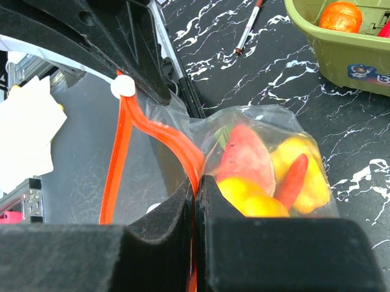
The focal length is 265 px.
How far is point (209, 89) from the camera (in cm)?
52.8
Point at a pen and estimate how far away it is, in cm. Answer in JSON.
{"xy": [250, 25], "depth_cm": 51.3}
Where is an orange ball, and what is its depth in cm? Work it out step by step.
Location: (341, 16)
Endpoints: (322, 12), (362, 19)
Apparent size = sqrt((362 - 322)^2 + (19 - 12)^2) = 41 px
Actual size: about 5.0 cm
Distance from the camera = focal length * actual size / apparent size = 265 * 5.0 / 41 = 32.3 cm
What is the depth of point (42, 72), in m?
0.835
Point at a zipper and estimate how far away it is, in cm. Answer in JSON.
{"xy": [167, 137], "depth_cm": 14.8}
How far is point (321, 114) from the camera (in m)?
0.415
